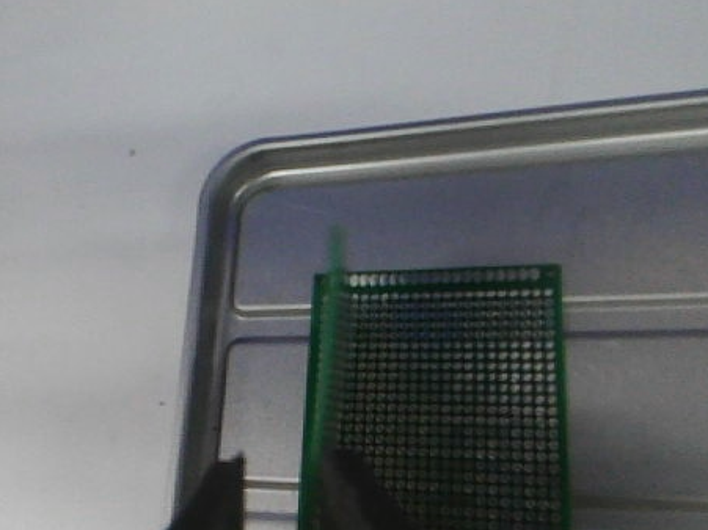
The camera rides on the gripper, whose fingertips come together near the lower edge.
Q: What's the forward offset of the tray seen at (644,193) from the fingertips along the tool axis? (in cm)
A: approx. 7.5cm
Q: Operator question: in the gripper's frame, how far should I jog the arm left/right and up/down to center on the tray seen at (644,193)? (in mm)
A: right 84mm, up 32mm
